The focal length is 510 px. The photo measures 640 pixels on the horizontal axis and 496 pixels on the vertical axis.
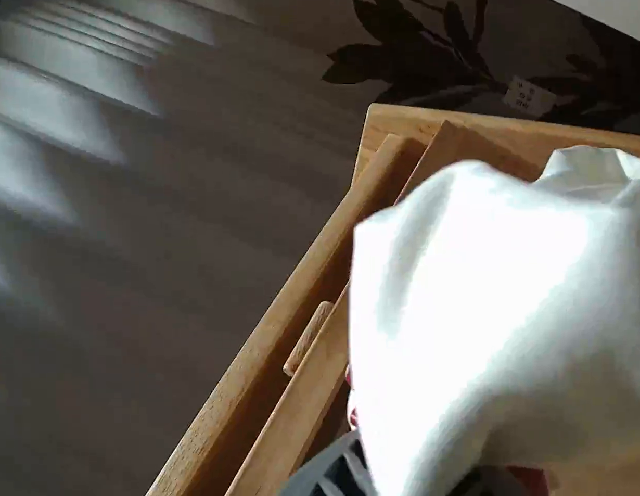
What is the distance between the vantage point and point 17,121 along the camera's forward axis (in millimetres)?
1572

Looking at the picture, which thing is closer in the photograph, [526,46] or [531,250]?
[531,250]

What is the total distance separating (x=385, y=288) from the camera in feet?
0.38

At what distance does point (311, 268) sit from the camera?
28.6cm

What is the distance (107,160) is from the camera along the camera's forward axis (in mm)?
1467

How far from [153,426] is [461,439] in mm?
1086

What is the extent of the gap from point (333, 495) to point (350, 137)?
4.846 ft

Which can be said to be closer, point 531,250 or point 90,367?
point 531,250

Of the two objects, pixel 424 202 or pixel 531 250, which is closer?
pixel 531 250

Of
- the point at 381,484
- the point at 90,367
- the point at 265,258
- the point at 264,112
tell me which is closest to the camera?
the point at 381,484

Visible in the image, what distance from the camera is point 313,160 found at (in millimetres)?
1462

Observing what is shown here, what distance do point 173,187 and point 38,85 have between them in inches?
23.89

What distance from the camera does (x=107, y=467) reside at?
1.00 metres

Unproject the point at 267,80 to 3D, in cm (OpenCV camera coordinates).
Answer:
(-17.1, -53.1, 165.8)

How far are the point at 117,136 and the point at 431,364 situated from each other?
1575 mm

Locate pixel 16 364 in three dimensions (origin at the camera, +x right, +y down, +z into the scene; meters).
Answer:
(-0.672, 0.247, 1.119)

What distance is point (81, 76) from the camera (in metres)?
1.68

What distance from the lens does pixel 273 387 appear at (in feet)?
0.81

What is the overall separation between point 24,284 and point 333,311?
4.048 ft

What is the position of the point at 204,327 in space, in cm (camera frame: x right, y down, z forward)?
(-26.6, 17.7, 117.6)

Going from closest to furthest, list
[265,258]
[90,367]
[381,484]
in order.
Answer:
[381,484]
[90,367]
[265,258]

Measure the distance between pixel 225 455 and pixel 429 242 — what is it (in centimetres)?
15.5

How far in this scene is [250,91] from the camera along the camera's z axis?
1622mm
